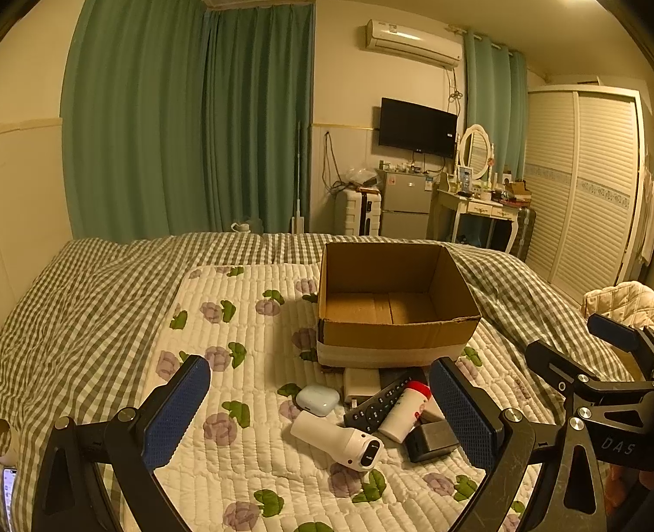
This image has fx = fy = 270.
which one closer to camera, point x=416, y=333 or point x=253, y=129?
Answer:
Point x=416, y=333
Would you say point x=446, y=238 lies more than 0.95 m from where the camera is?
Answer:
Yes
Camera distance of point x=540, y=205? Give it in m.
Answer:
1.91 m
